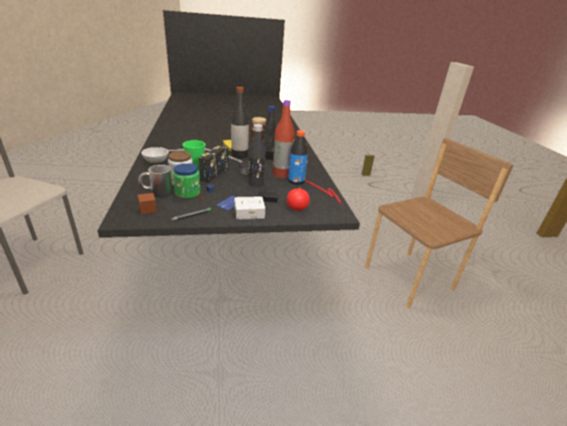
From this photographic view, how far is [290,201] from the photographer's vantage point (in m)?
1.145

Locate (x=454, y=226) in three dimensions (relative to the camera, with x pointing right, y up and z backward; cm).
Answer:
(95.8, -7.7, -190.0)

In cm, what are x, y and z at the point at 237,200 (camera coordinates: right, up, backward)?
(-15.2, 4.3, -113.2)

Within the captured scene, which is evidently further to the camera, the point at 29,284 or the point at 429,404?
the point at 29,284

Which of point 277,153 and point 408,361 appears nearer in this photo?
point 277,153

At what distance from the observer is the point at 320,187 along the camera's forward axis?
4.357 ft

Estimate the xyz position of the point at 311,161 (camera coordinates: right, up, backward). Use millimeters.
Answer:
(129, 240, -1577)

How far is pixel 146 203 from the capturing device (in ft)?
3.525

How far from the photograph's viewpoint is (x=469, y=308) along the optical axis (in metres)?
2.007

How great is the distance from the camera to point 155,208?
1.094 metres

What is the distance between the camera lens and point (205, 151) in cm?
158.7

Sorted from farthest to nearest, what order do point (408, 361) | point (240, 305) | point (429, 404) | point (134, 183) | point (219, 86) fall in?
point (219, 86)
point (240, 305)
point (408, 361)
point (429, 404)
point (134, 183)

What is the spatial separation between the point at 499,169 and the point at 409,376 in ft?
3.689

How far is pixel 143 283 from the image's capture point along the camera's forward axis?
6.529 ft

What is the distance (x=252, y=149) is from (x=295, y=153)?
164 millimetres

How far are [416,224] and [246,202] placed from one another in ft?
3.795

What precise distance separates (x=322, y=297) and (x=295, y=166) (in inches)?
38.52

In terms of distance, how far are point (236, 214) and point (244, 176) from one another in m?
0.319

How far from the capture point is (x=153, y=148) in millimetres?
1465

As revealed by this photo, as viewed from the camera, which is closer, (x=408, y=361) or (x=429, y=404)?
(x=429, y=404)

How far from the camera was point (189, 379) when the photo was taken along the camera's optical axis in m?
1.505

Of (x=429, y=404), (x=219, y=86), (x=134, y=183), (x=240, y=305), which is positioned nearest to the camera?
(x=134, y=183)

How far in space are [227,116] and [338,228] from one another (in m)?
1.280
